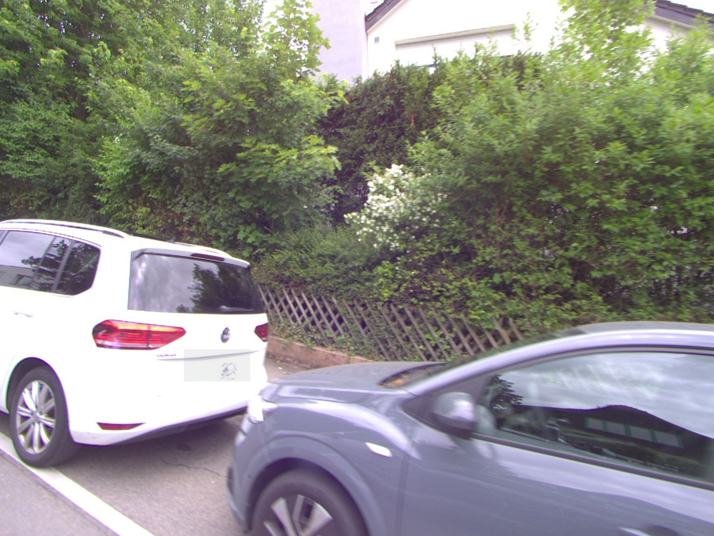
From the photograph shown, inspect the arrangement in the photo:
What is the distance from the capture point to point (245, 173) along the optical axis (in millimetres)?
6796

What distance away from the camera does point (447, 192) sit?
18.1 ft

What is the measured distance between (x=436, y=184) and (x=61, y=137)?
879 centimetres

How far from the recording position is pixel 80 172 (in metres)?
9.74

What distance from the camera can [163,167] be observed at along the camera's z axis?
783 cm

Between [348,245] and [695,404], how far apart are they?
5.05 metres

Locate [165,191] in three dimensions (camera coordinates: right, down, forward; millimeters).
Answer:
(-3696, -1406, 8436)

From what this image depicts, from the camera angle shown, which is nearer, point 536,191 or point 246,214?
point 536,191

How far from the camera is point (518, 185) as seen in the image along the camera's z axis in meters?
5.08

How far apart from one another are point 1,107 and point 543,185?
1264cm

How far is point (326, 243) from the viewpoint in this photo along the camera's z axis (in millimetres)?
6581

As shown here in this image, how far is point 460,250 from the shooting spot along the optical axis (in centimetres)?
555

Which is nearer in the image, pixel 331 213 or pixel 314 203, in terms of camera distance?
pixel 314 203

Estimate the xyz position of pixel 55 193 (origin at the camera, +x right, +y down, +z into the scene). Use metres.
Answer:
(-7.36, -1.75, 10.61)

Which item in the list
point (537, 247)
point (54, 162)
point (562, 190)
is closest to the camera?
point (562, 190)

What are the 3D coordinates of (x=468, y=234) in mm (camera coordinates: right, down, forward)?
(1378, -395, 5505)

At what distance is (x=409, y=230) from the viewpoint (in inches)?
231

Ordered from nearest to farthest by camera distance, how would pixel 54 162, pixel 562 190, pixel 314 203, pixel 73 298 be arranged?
pixel 73 298 → pixel 562 190 → pixel 314 203 → pixel 54 162

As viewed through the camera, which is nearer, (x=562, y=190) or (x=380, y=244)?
(x=562, y=190)

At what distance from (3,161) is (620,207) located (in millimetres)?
12525

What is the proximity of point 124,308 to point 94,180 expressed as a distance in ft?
27.1

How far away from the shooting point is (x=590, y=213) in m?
4.91

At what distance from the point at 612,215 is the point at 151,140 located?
290 inches
